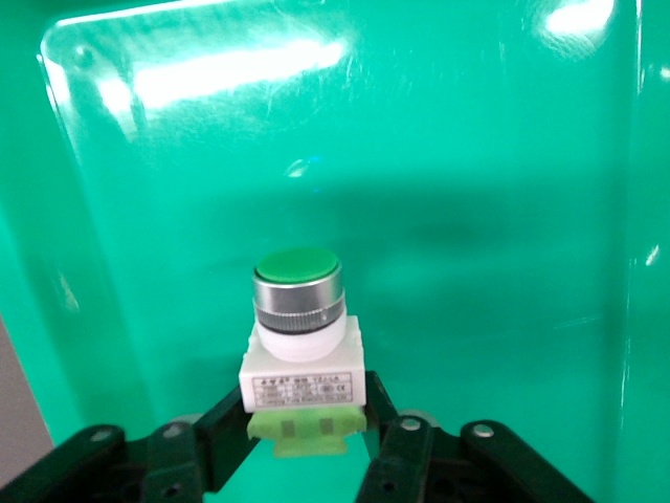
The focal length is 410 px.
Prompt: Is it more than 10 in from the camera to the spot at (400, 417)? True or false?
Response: False

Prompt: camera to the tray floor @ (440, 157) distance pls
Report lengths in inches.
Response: 6.2 in

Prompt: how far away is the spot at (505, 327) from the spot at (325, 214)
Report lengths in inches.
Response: 3.7 in

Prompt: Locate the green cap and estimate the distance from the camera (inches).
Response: (297, 265), 4.8 in

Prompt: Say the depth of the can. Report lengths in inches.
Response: Not visible

